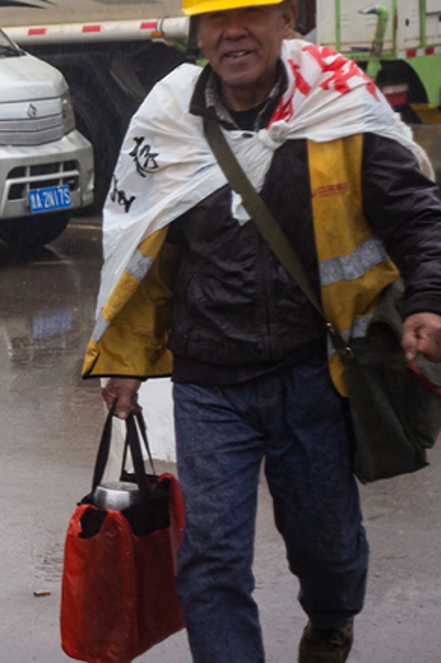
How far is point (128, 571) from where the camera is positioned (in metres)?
3.28

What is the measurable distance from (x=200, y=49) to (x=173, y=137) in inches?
8.3

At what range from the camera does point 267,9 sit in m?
3.21

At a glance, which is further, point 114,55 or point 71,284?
point 114,55

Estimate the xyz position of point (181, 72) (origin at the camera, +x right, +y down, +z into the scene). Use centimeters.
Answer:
(-9, -61, 342)

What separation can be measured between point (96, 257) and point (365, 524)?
6.06 metres

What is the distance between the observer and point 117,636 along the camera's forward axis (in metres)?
3.33

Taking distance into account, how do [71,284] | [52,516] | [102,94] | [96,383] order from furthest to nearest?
[102,94], [71,284], [96,383], [52,516]

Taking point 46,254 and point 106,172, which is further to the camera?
point 106,172

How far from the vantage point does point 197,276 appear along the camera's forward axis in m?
3.32

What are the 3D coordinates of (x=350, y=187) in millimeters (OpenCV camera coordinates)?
(291, -321, 3232)

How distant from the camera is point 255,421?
3.33 m

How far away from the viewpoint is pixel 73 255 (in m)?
10.8

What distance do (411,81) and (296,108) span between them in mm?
9705

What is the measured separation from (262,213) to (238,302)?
0.69 ft

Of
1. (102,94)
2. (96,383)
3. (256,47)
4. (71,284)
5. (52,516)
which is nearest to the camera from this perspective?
(256,47)

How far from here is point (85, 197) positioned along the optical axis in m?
10.8

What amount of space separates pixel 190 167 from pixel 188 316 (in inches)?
13.4

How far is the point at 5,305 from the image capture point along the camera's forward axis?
347 inches

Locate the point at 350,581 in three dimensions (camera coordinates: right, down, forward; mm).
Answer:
(318, 610, 3489)

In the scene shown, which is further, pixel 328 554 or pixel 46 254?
pixel 46 254

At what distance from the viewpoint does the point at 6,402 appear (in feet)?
21.5

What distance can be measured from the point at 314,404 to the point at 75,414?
3158mm
